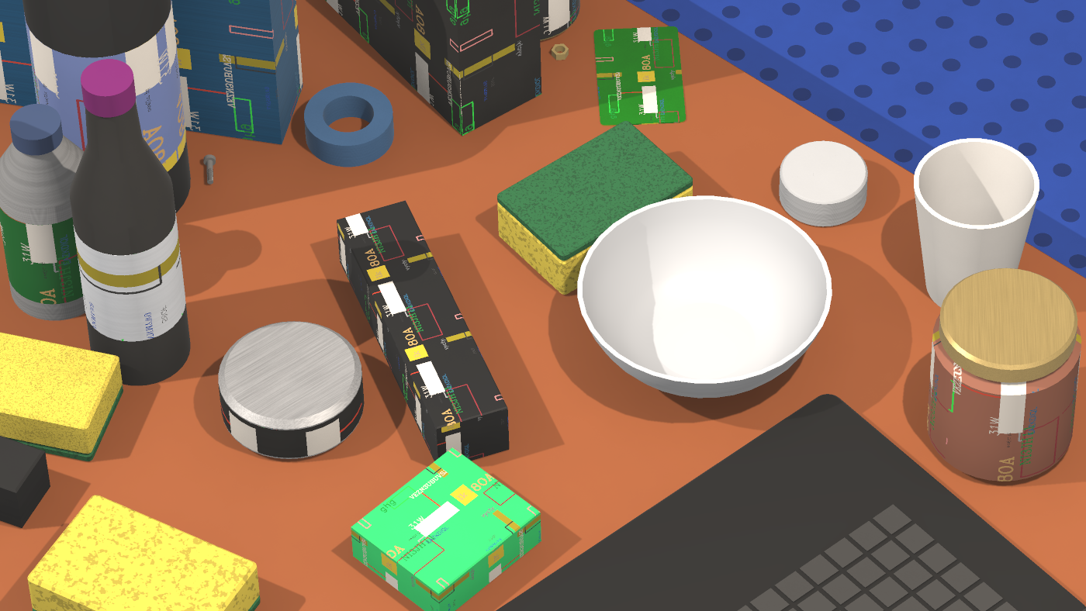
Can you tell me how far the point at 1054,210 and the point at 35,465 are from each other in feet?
4.206

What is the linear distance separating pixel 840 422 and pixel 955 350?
0.110 meters

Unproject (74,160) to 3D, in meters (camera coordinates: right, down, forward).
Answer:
(-0.278, -0.086, 2.743)

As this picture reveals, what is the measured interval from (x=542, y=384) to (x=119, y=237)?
10.82 inches

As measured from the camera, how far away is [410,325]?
2.750 meters

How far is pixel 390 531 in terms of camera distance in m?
2.658

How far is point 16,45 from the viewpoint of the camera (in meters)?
2.892

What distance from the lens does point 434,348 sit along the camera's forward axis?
8.980ft

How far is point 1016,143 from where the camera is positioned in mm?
3795

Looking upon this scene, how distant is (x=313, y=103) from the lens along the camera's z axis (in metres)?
2.904

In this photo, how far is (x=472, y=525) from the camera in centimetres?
266.0

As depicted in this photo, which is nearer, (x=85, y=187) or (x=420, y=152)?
(x=85, y=187)

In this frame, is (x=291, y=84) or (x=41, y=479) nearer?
(x=41, y=479)

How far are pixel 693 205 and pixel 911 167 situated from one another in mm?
1003

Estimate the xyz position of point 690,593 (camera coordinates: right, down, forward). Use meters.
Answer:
(0.084, 0.165, 2.644)

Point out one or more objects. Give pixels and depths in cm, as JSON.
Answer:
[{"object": "can", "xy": [291, 389], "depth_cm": 272.3}, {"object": "cylinder", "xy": [823, 183], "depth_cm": 284.4}]

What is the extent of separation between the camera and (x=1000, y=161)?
2.777 m
